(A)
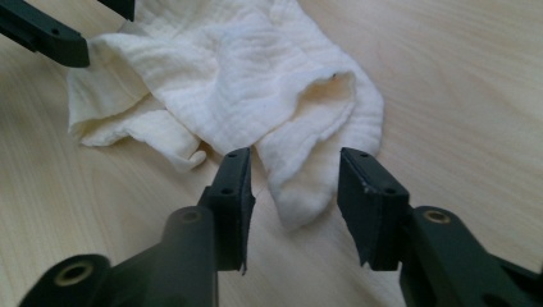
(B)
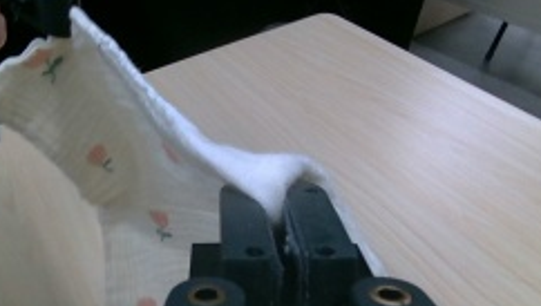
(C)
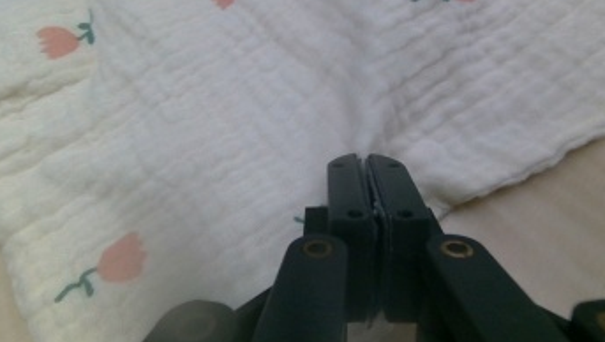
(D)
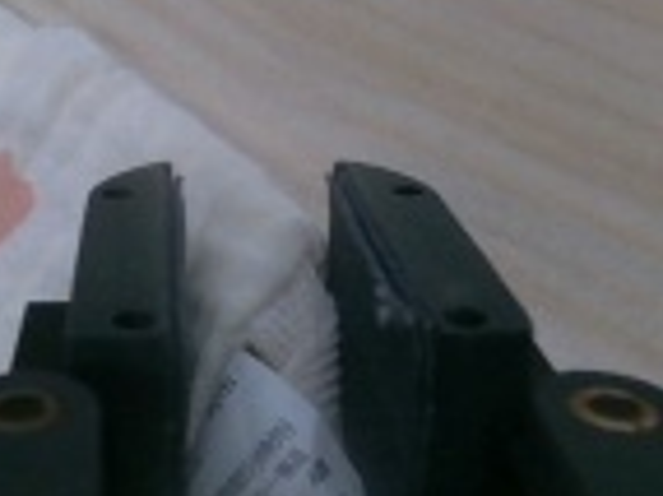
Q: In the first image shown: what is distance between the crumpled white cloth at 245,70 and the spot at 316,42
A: Approx. 56mm
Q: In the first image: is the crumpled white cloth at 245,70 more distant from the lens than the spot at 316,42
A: No
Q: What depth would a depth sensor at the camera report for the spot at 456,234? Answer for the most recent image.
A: Approx. 86mm
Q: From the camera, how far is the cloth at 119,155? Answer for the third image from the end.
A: Approx. 203mm
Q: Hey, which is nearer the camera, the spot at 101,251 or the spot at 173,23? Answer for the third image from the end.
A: The spot at 101,251
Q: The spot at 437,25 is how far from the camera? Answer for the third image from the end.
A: Approx. 2178mm
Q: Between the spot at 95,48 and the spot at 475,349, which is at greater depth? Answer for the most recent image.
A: The spot at 95,48
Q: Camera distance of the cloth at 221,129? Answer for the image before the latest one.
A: Approx. 115mm
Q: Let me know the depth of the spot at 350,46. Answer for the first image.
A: Approx. 178mm
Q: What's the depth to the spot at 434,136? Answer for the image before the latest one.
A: Approx. 99mm
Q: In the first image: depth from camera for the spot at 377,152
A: Approx. 134mm
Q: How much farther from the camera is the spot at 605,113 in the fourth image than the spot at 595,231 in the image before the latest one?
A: 27mm
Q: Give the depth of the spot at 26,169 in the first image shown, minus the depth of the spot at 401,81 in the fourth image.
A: 53mm
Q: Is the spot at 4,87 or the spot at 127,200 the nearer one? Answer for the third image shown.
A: The spot at 127,200
